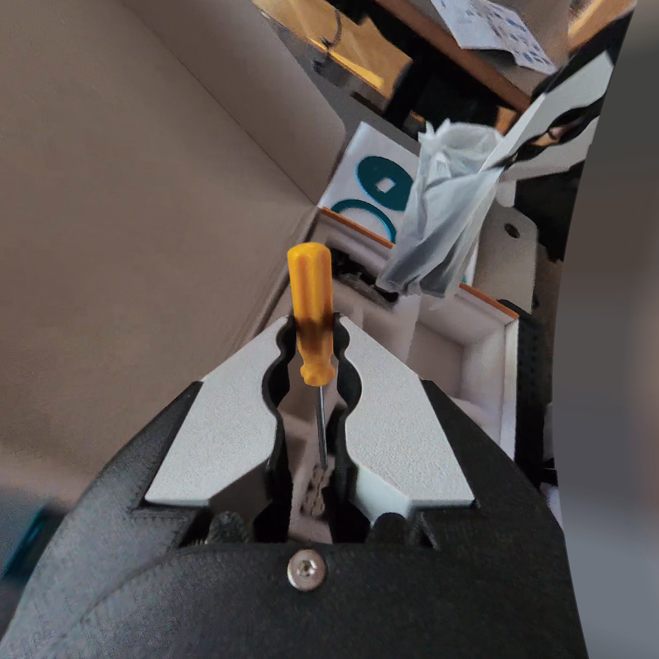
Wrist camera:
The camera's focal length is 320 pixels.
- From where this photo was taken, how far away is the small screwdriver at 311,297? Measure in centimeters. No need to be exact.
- 13 cm.
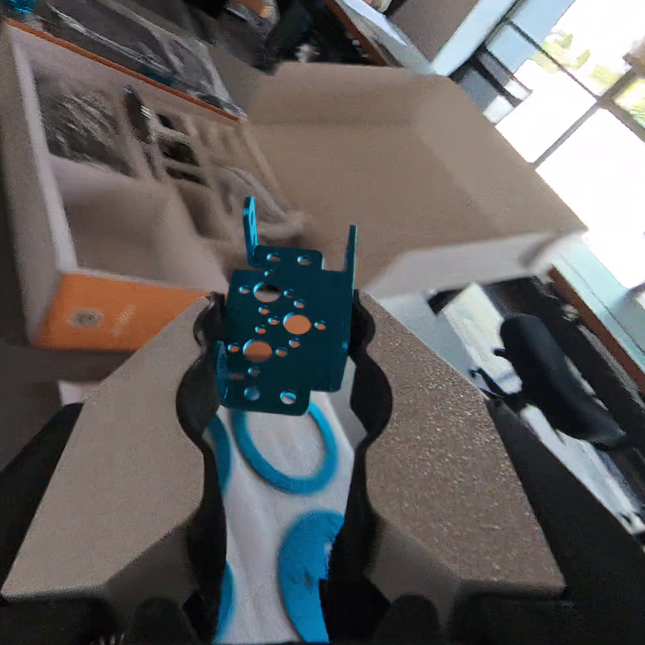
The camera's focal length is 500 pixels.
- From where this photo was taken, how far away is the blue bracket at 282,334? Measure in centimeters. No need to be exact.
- 13 cm.
